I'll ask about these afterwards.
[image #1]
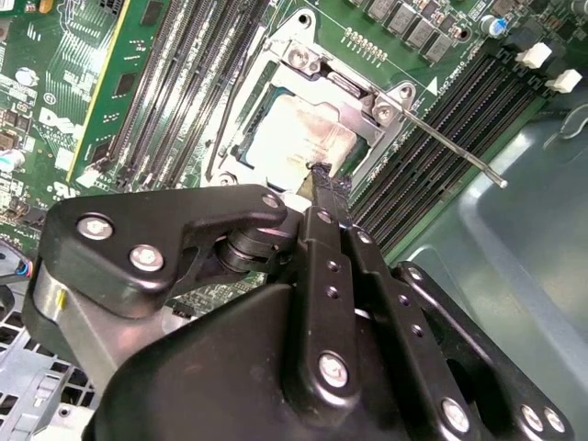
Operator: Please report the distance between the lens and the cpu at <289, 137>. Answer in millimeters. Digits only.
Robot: 171
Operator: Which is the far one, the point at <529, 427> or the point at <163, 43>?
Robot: point at <163, 43>
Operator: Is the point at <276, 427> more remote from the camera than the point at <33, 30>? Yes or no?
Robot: no
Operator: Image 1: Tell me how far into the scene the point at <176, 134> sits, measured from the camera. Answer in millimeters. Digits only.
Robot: 174
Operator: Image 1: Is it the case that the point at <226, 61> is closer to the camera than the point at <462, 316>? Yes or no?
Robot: no
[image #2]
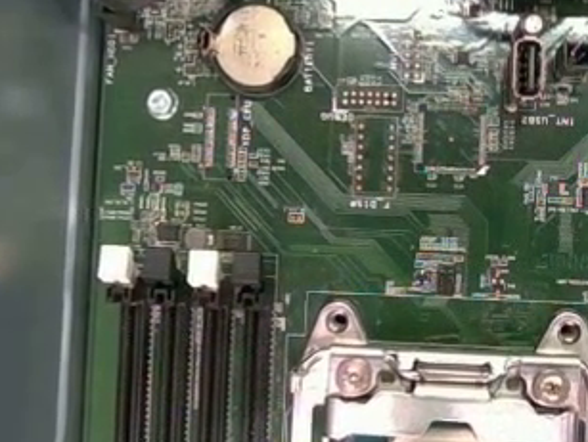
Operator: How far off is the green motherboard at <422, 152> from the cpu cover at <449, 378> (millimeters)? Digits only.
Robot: 55
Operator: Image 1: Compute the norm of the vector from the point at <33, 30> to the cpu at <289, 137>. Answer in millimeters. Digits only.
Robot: 115
